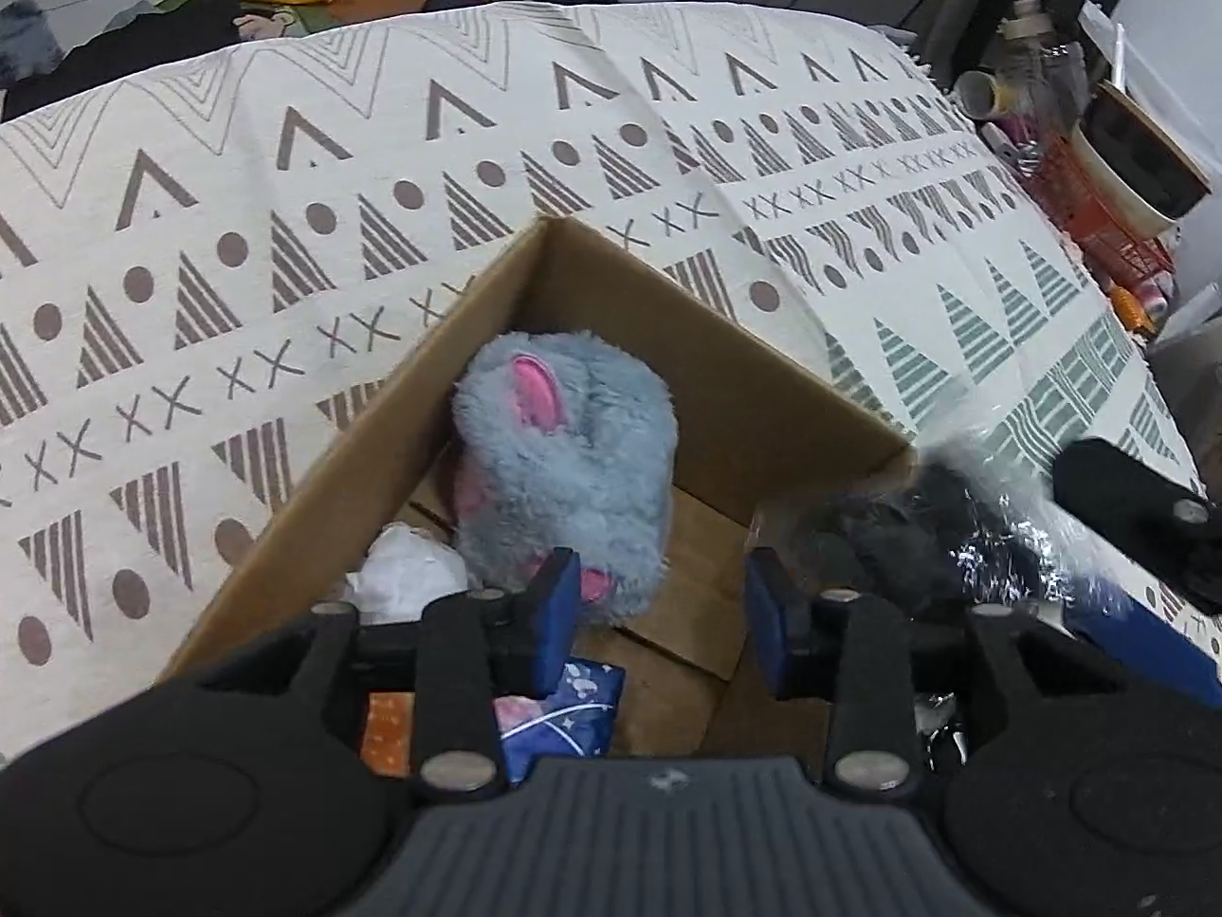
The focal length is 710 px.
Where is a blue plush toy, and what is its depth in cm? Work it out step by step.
Location: (570, 467)
Edge pixels: (456, 479), (672, 476)
Size in pixels = √((672 - 456)² + (479 - 476)²) = 216 px
Physical size ≈ 6.9 cm
Depth = focal length × physical size / size in pixels = 710 × 6.9 / 216 = 22.7 cm
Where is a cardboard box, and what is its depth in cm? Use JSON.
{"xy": [750, 372], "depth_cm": 23.9}
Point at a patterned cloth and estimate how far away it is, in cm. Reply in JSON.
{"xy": [200, 258], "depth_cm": 25.0}
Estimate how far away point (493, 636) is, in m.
0.092
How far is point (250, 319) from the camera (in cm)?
25.2
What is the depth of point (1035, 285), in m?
0.531
